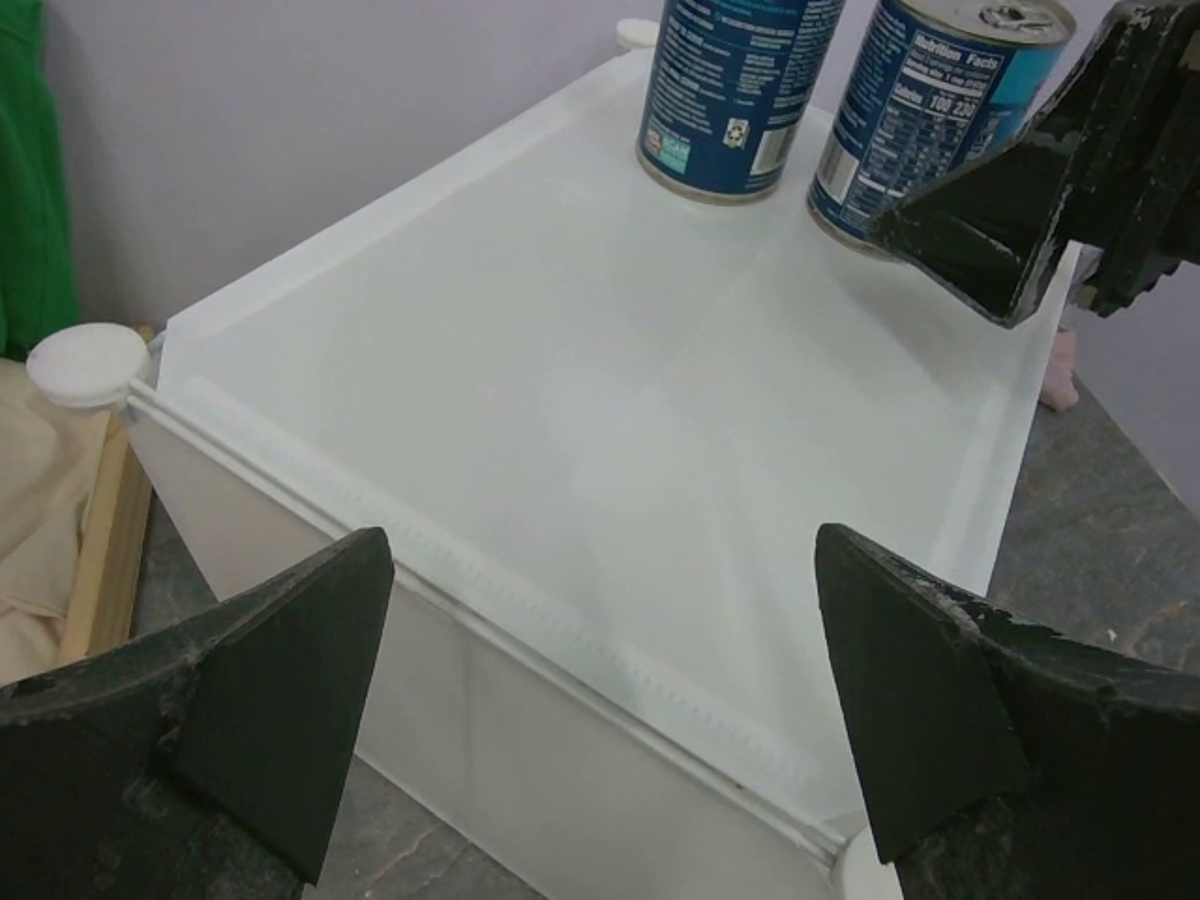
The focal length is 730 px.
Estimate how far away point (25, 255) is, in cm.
47.1
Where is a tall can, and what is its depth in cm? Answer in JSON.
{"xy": [735, 60], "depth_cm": 33.3}
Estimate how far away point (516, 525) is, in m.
0.238
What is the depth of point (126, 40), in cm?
46.0
